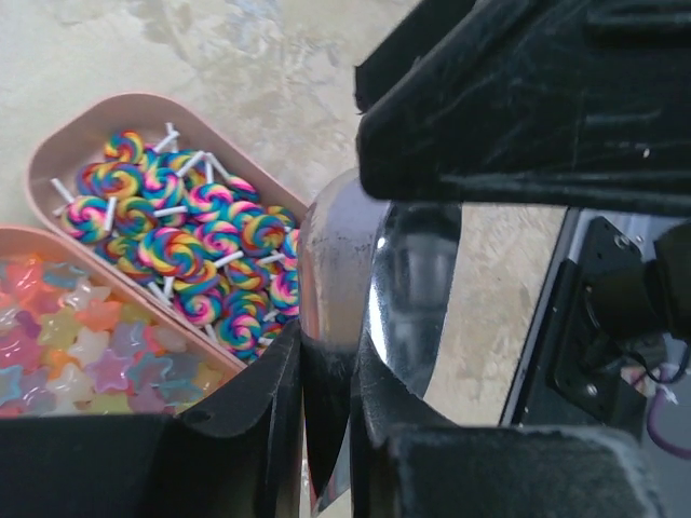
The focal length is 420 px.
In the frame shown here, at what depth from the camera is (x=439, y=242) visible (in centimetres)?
13.7

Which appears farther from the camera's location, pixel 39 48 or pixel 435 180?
pixel 39 48

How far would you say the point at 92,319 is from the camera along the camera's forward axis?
21.1cm

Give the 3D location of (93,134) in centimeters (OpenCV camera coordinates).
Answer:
(-14.6, -7.2, 23.4)

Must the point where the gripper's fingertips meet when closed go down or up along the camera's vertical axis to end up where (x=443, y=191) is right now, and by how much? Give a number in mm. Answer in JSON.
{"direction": "up", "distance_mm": 36}

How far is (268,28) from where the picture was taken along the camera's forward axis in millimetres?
340

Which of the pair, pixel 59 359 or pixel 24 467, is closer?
pixel 24 467

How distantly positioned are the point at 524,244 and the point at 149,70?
0.34 meters

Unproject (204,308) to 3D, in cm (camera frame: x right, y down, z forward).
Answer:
(-8.1, 2.5, 23.0)

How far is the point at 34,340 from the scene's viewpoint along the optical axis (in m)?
0.20

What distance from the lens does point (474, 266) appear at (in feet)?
1.17

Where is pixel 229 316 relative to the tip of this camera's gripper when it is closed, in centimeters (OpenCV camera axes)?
(-6.1, 0.6, 8.9)

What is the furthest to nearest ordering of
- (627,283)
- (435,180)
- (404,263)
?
(627,283), (404,263), (435,180)

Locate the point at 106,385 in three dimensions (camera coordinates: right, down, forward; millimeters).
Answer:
(-120, 60, 203)

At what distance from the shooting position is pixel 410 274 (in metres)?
0.13

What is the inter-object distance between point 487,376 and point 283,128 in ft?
0.81

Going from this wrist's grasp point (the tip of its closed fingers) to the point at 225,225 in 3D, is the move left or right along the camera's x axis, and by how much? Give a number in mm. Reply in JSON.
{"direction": "left", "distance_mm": 62}

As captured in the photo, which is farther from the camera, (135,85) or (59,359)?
(135,85)

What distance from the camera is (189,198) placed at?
242mm

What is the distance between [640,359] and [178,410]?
1.267 ft

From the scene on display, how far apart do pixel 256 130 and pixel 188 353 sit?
0.17 m

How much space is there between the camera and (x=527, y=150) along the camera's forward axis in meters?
0.06

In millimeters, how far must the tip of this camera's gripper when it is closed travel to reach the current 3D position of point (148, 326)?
122

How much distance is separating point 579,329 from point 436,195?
1.176ft

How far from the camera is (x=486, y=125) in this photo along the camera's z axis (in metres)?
0.06

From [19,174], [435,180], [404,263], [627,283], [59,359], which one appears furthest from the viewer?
[627,283]

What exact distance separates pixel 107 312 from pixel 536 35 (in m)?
0.22
